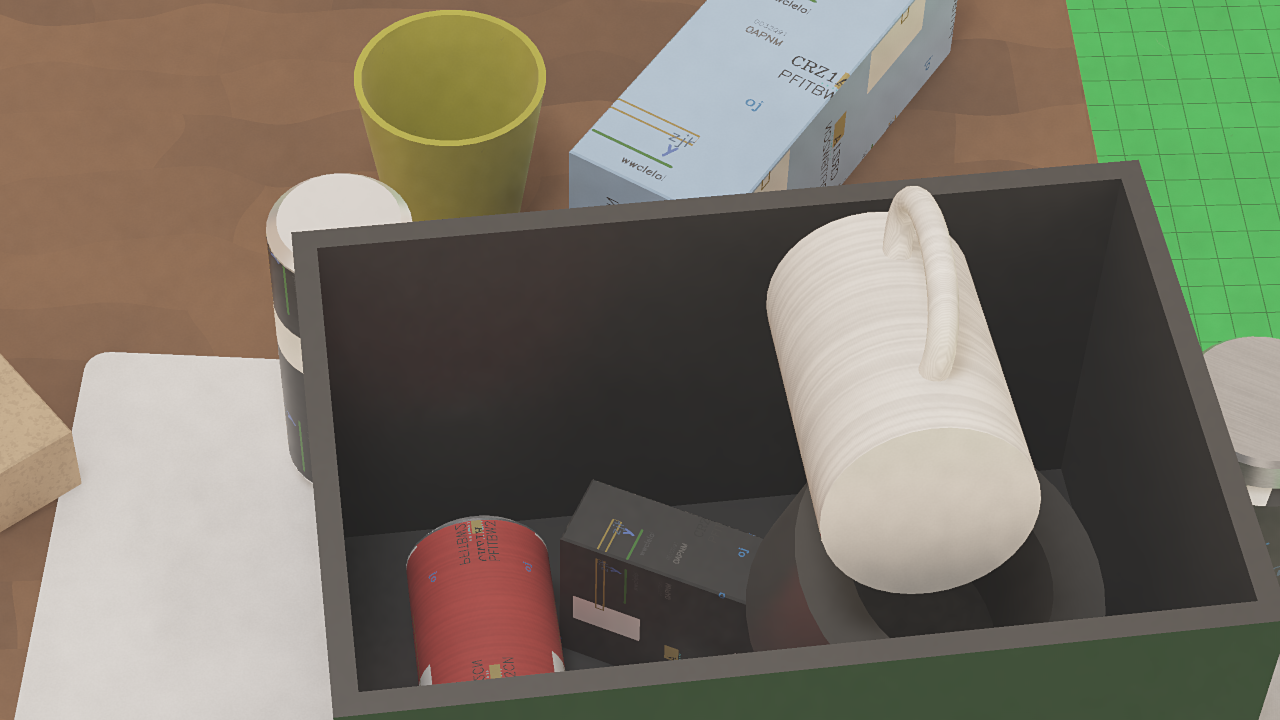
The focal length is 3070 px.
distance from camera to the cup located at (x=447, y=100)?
I'd say 1.286 m.
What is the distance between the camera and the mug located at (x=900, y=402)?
Roughly 0.973 m from the viewpoint.
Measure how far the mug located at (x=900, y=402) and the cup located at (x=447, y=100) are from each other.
They're about 0.374 m apart.
